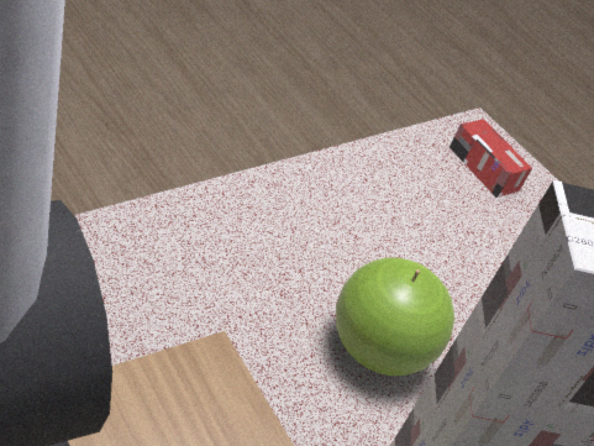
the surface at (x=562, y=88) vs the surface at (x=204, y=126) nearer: the surface at (x=204, y=126)
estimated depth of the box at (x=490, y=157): 0.833 m
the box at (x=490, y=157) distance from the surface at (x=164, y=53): 1.250 m
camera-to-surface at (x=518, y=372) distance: 0.429 m
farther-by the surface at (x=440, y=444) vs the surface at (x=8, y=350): 0.136 m
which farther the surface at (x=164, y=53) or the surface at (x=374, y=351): the surface at (x=164, y=53)
